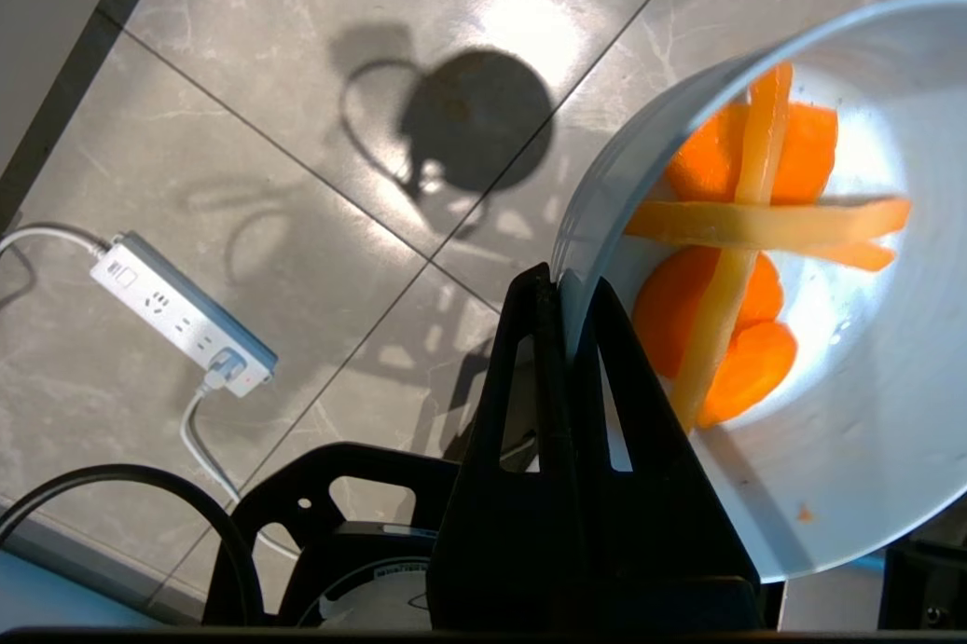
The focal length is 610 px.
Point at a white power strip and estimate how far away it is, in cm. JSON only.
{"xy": [135, 272], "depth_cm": 63.3}
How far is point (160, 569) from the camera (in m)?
0.841
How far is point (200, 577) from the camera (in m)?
0.845
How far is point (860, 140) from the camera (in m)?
0.162
